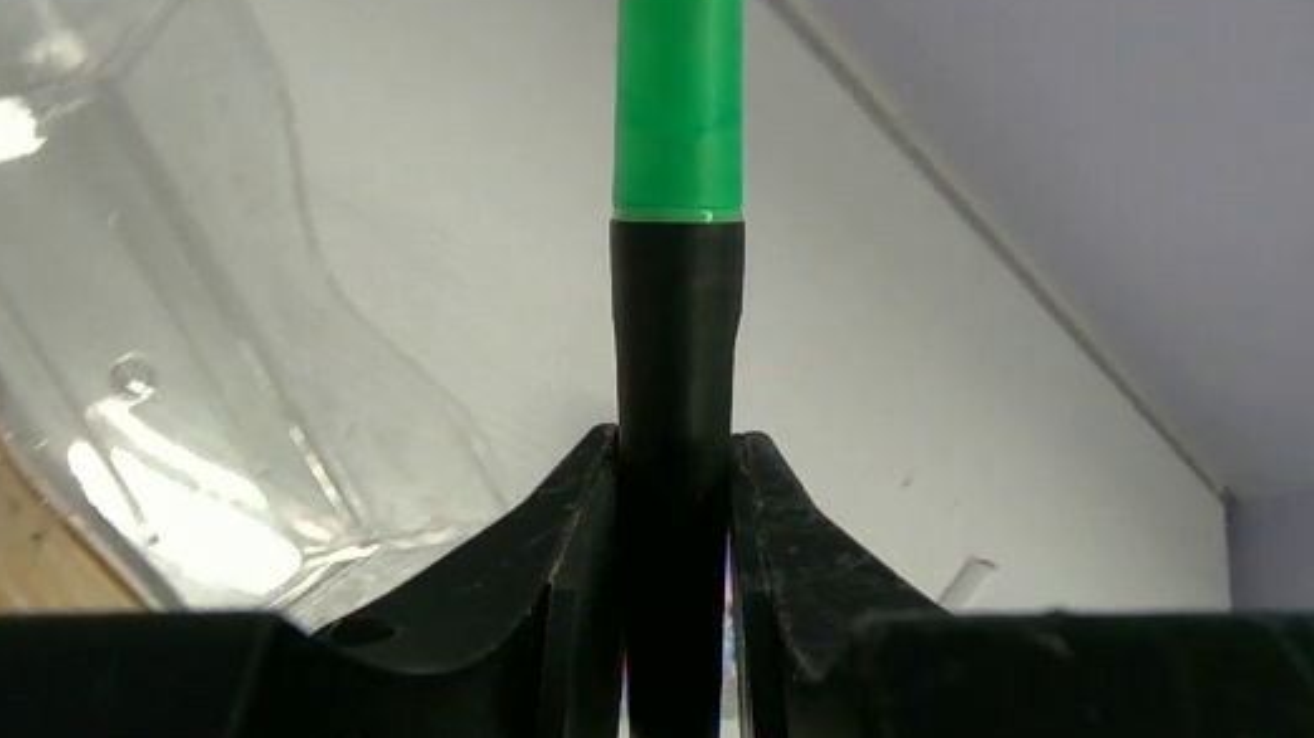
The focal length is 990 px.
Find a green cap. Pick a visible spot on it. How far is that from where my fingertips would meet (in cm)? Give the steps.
Where the fingertips would meet: pixel (680, 446), depth ≈ 14.9 cm
Green cap: pixel (675, 172), depth ≈ 11.3 cm
Forward = object depth - fingertip depth = 11.3 - 14.9 = -3.6 cm
Right of the fingertips ≈ 0.1 cm
Down from the fingertips ≈ -3.5 cm
Distance = √(forward² + right² + down²) = √((-3.6)² + 0.1² + (-3.5)²) = 5.0 cm
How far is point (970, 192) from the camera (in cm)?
65.9
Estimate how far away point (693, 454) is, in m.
0.118
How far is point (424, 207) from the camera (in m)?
0.327
